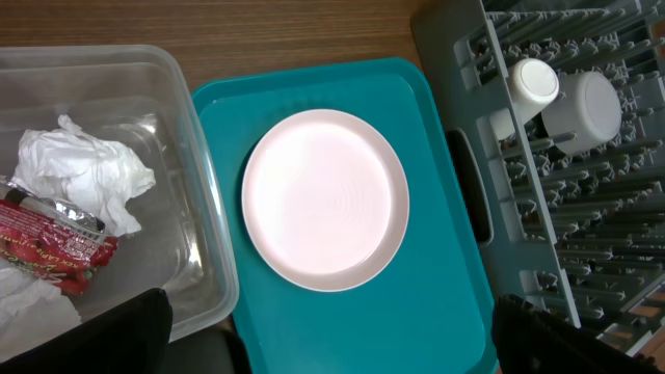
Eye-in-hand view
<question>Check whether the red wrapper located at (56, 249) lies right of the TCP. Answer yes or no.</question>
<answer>No</answer>
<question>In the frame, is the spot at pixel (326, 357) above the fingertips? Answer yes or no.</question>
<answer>No.</answer>
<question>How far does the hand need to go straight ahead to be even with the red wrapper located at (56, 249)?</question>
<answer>4.6 inches from the fingertips.</answer>
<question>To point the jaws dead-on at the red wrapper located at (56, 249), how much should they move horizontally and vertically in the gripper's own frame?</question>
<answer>Go 7.5 inches to the left and 2.6 inches down.</answer>
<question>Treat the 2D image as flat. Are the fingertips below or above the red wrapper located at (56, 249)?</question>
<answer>The fingertips appear below the red wrapper located at (56, 249) in the 2D image.</answer>
